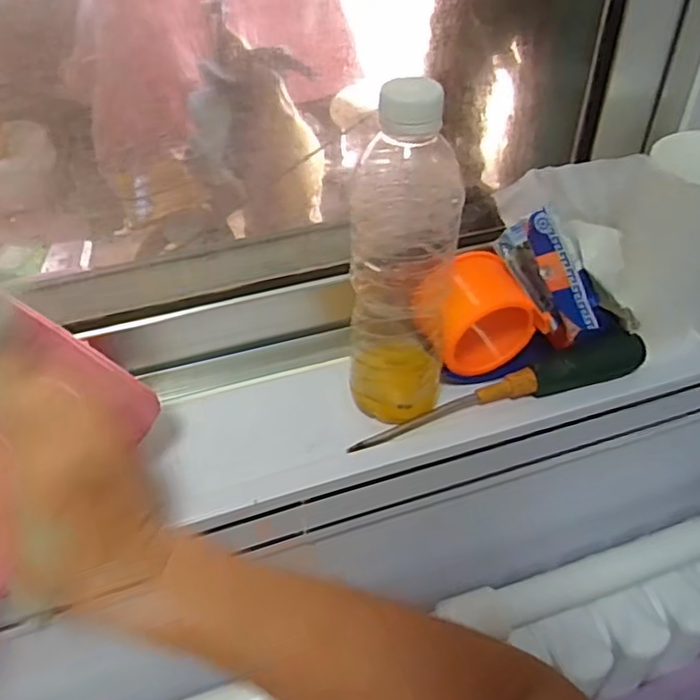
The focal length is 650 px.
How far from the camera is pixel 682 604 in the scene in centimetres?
59.1

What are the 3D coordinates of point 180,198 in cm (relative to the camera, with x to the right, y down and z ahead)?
(-61.7, -55.1, 237.5)

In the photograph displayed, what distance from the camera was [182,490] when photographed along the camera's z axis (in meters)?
0.41

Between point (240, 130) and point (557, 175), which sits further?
point (240, 130)

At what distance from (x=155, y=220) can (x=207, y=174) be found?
0.874 feet

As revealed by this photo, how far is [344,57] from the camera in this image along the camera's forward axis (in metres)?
2.43

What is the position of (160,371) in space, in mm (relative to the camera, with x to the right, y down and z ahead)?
(-141, 16, 483)

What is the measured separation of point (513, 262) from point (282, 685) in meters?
0.32

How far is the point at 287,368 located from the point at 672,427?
342 millimetres

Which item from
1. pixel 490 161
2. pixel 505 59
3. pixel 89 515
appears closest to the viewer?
pixel 89 515

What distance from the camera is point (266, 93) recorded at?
6.872 ft

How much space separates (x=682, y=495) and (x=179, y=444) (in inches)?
18.88

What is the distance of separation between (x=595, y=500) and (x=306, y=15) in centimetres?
236.7

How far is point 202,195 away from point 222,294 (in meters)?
2.03

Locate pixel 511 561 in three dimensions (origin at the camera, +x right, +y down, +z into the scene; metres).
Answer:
(0.159, 0.209, 0.644)

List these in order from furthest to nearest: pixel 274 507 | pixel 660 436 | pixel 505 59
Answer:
1. pixel 505 59
2. pixel 660 436
3. pixel 274 507

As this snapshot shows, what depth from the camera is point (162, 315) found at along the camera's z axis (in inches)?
18.30

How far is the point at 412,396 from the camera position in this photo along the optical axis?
0.45m

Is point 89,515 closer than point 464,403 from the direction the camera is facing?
Yes

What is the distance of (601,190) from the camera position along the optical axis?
46.6 cm

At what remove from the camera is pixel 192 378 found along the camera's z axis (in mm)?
488

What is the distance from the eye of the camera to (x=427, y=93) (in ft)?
1.02
